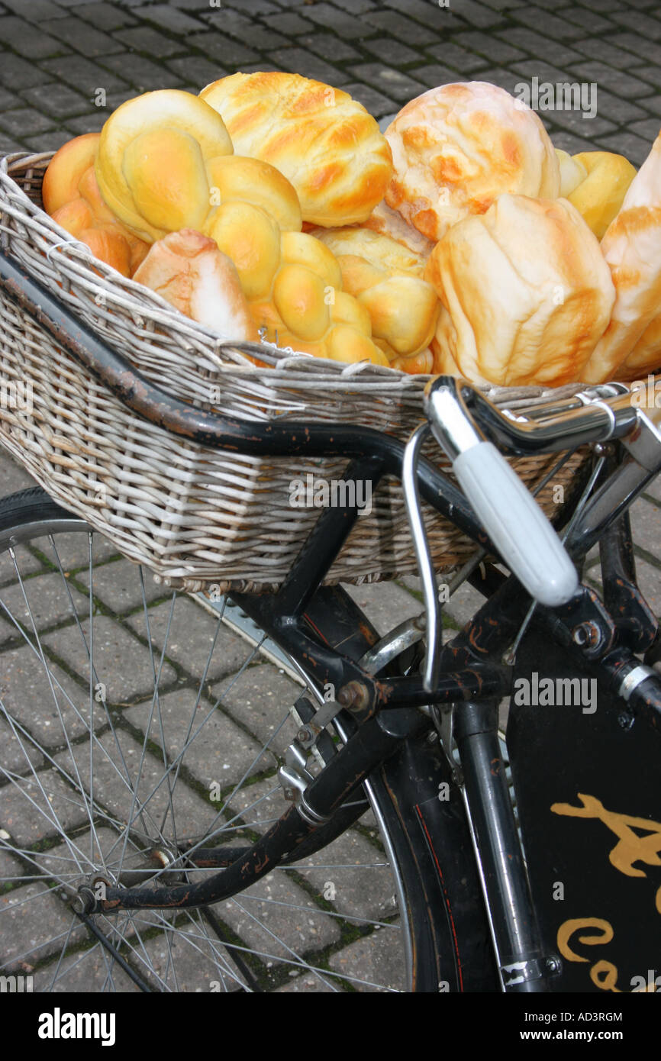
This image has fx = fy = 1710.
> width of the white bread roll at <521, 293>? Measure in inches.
6.0in
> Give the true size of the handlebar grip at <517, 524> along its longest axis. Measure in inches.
4.3in
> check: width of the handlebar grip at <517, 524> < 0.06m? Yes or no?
Yes
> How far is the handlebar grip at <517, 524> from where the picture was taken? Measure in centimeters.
104.7cm
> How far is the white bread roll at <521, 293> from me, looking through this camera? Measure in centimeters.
136.2cm
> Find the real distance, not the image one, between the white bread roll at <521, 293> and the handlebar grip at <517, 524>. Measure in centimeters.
36.7cm
